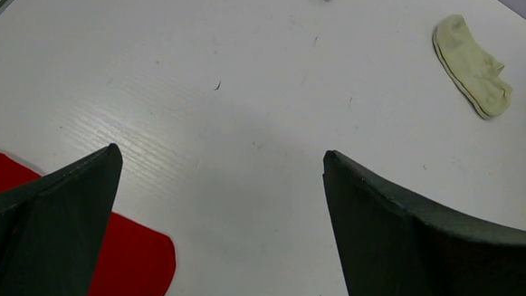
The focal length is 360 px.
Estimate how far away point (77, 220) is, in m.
0.109
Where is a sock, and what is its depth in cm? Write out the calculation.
Location: (473, 69)
Edges: (439, 23), (505, 108)
Apparent size = sqrt((505 - 439)^2 + (108 - 23)^2) = 108 px
Actual size: about 15.0 cm
Depth = focal length * actual size / apparent size = 360 * 15.0 / 108 = 50.0 cm
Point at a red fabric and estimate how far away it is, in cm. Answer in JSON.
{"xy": [137, 263], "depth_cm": 31.5}
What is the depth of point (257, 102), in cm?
39.6
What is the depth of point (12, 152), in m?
0.315
